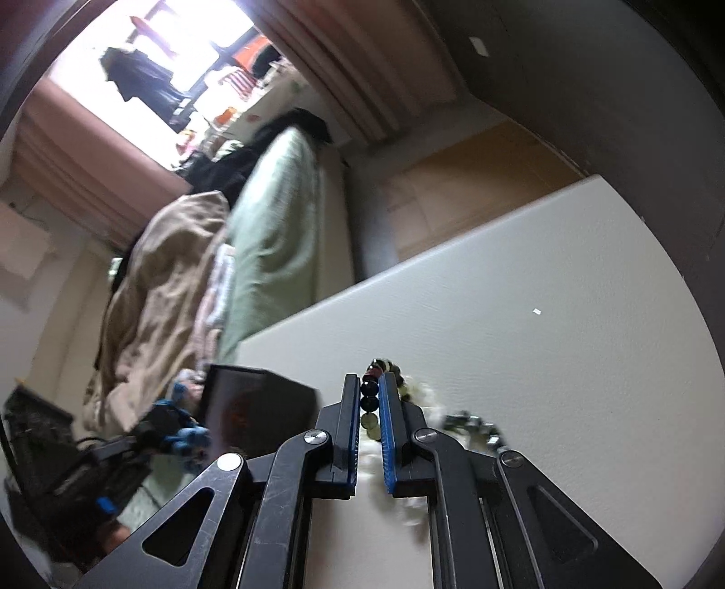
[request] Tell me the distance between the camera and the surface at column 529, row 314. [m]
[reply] 0.155
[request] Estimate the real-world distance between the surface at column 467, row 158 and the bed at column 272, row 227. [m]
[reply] 0.793
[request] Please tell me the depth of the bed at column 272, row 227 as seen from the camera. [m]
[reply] 0.537
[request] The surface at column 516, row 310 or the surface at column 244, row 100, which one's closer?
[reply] surface at column 516, row 310
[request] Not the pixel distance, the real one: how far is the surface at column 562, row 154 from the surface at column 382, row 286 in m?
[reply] 0.905
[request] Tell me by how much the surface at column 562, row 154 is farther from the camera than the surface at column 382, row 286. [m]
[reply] 0.407
